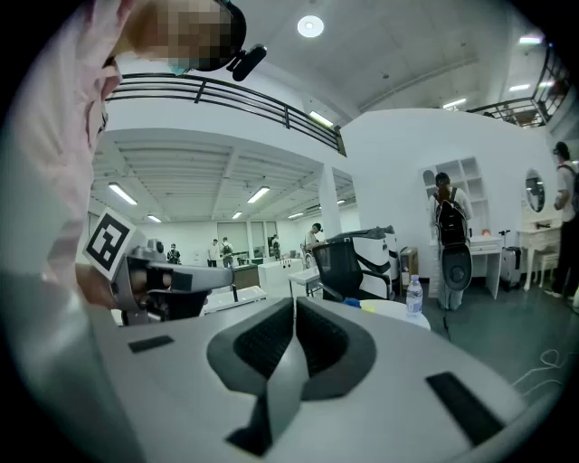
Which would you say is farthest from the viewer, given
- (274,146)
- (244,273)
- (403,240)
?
(244,273)

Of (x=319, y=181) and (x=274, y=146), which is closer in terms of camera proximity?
(x=274, y=146)

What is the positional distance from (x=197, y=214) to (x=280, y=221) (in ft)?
11.215

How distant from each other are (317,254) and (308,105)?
5771mm

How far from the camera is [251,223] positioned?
19.151ft

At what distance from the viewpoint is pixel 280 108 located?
2.035 m

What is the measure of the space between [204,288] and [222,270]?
0.029 m

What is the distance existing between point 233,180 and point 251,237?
3228mm

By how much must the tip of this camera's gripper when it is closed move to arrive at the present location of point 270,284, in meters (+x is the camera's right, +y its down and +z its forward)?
(-0.744, 1.602, 3.793)

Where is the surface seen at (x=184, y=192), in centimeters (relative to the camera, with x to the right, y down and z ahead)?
(-273.5, -91.9, 271.9)

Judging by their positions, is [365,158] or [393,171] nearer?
[393,171]

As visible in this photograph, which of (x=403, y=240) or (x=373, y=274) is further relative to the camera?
(x=403, y=240)

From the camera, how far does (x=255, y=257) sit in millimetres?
5707

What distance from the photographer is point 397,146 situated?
1.907m

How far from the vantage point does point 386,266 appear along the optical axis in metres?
1.368

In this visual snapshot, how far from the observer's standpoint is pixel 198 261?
4916mm

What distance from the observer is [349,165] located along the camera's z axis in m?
2.802

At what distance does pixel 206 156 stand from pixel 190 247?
4.610 m

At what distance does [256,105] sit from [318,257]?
2.652 metres

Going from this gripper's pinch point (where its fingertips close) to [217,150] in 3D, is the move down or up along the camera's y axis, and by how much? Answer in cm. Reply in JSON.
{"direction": "up", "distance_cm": 128.4}

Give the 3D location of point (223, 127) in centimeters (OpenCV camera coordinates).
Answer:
(-87.5, -122.3, 129.3)

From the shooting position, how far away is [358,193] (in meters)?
2.698

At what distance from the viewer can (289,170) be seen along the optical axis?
2.871 meters

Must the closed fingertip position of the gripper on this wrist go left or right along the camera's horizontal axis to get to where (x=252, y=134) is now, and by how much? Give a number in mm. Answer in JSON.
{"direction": "left", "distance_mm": 556}

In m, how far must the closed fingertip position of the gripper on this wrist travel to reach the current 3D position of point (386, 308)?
0.738

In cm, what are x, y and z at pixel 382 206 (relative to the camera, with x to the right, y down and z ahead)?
(162.8, -43.5, 230.1)

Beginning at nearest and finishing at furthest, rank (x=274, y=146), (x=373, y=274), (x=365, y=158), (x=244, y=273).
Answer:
1. (x=373, y=274)
2. (x=274, y=146)
3. (x=365, y=158)
4. (x=244, y=273)
